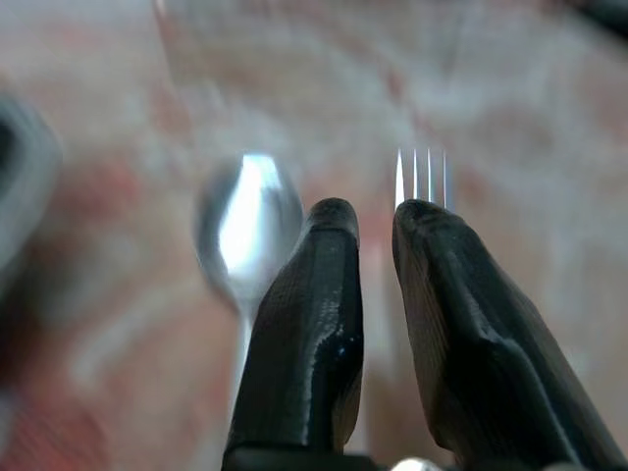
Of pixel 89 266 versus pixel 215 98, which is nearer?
pixel 89 266

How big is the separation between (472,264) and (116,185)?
193 mm

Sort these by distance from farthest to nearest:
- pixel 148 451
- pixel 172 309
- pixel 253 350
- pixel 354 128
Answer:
pixel 354 128, pixel 172 309, pixel 148 451, pixel 253 350

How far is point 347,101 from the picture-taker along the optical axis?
302mm

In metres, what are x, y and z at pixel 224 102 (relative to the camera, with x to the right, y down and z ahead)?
(-0.066, -0.096, 0.296)

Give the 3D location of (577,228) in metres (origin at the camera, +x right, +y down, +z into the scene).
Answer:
(0.126, -0.001, 0.185)

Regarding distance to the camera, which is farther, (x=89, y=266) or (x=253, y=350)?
(x=89, y=266)

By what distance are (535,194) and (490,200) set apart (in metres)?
0.03

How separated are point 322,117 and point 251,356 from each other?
0.24 m

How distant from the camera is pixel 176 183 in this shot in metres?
0.20

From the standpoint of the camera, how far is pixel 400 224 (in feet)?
0.30

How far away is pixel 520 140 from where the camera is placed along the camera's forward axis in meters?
0.26

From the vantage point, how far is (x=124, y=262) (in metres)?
0.16

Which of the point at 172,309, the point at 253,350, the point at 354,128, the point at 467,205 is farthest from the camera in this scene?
the point at 354,128

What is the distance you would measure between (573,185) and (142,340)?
0.23 metres

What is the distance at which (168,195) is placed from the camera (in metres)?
0.19

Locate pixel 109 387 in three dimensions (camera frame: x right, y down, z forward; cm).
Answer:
(-6.4, 5.0, 12.4)

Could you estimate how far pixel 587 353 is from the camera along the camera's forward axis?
0.13m

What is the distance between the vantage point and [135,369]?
0.13m

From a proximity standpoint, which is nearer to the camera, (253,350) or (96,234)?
(253,350)

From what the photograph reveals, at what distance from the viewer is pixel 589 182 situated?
0.724ft

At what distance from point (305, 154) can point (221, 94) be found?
11.6cm

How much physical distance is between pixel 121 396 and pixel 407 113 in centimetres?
25.1
